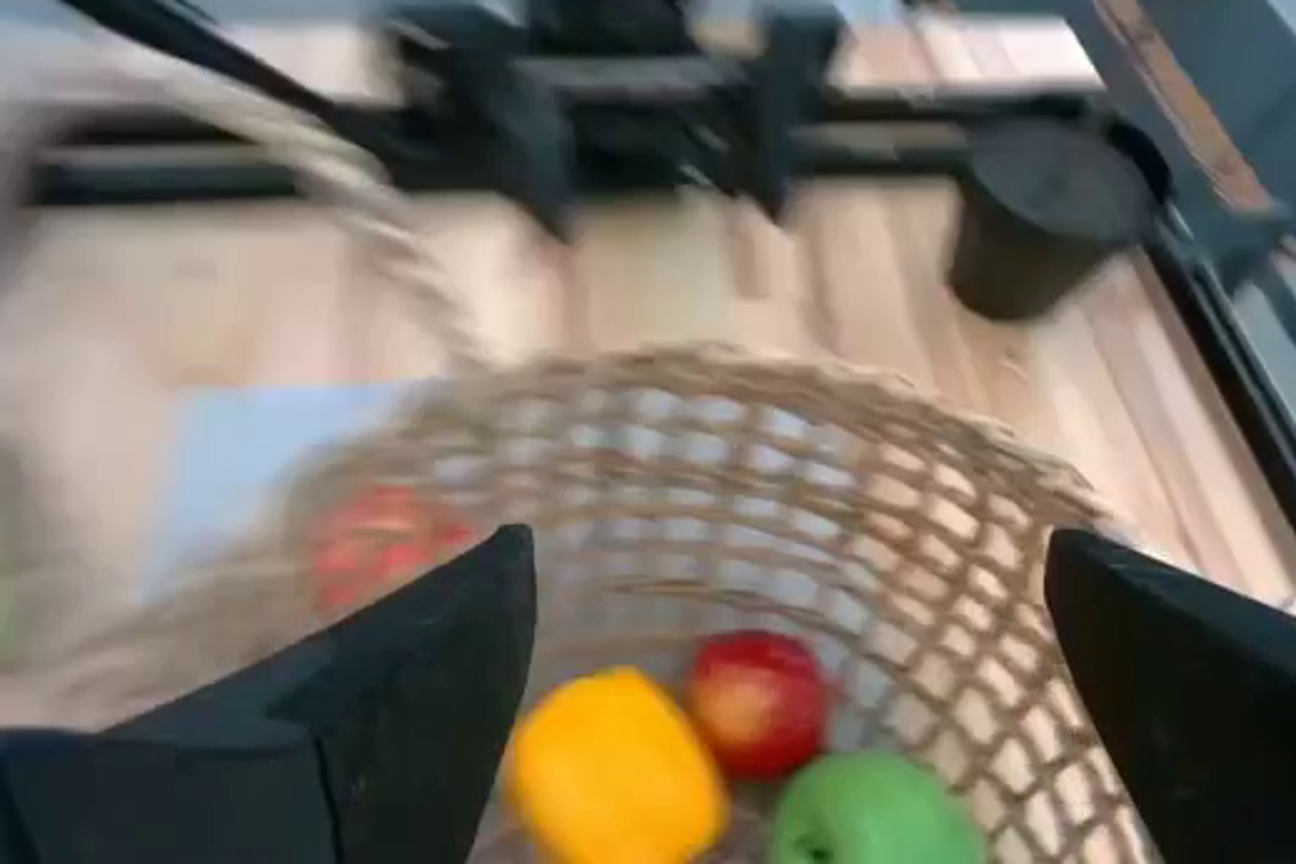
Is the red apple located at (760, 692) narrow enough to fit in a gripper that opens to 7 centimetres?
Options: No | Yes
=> Yes
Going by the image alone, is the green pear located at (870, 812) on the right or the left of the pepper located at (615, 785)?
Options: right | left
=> right
